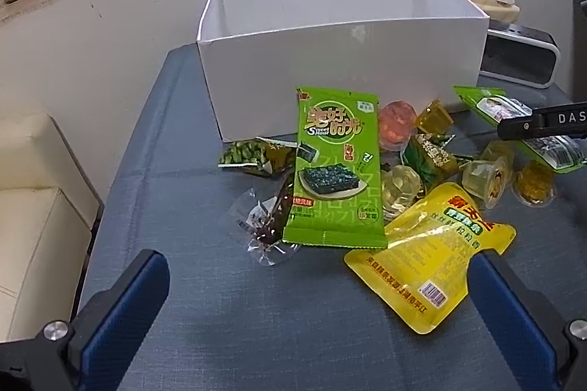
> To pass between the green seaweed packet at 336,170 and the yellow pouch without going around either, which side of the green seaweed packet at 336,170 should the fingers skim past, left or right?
Right
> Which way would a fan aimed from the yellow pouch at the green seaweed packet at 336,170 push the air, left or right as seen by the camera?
Left
